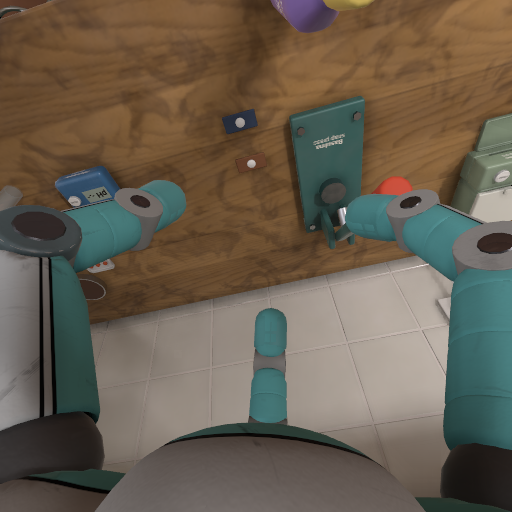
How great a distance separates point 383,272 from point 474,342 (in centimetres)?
68.6

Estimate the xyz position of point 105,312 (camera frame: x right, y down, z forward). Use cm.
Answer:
(-40.6, 15.2, 76.6)

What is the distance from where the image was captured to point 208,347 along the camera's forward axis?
0.675 metres

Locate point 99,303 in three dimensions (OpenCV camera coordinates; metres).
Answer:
(-0.404, 0.123, 0.735)

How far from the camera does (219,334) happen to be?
2.268 ft

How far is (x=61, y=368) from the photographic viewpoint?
0.198ft

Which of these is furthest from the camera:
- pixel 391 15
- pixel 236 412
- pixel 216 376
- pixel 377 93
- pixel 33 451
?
pixel 216 376

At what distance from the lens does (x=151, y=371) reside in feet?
2.194

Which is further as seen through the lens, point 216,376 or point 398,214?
point 216,376

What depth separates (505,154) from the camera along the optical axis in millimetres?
476

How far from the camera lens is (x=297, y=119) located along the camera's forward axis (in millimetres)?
419

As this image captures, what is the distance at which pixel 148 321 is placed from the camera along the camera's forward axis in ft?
2.520

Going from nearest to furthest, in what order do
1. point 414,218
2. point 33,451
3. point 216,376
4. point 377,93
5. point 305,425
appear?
1. point 33,451
2. point 414,218
3. point 377,93
4. point 305,425
5. point 216,376

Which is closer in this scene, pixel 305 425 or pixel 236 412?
pixel 305 425

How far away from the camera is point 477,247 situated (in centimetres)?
8.3

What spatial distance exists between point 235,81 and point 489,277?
41.2cm

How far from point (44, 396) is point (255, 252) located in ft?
1.944

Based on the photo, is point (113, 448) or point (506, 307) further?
point (113, 448)

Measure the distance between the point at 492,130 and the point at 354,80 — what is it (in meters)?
0.266

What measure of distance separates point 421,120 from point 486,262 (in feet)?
1.573

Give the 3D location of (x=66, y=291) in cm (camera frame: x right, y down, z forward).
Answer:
(-4.9, 0.9, 7.4)

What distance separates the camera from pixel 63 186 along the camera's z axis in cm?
45.4

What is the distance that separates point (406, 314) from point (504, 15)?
19.80 inches
